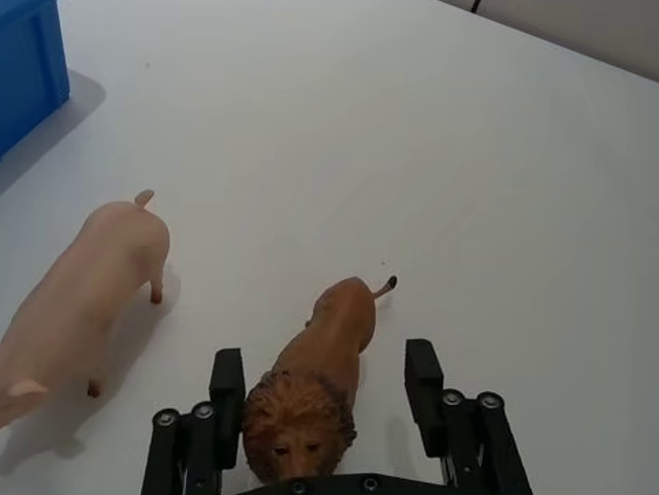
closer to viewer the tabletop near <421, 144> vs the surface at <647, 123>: The tabletop near <421, 144>
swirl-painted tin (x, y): Not in frame
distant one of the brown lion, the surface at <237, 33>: The surface at <237, 33>
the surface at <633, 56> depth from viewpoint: 445 millimetres
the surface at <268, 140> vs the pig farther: The surface at <268, 140>
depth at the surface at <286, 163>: 293 millimetres
